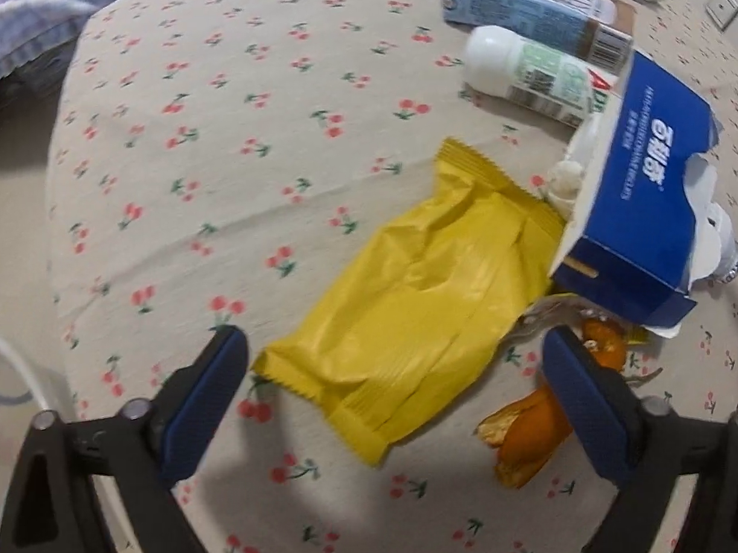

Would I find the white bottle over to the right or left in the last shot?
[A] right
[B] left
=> [A] right
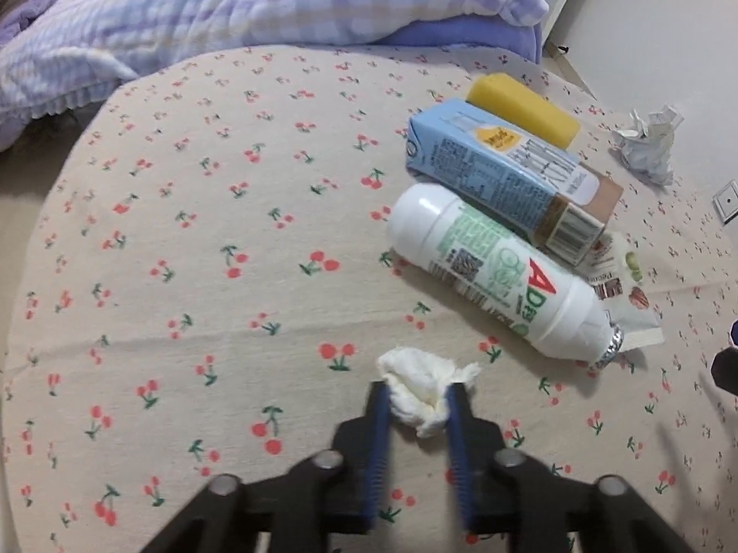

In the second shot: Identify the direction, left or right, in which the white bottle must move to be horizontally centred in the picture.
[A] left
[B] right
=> [A] left
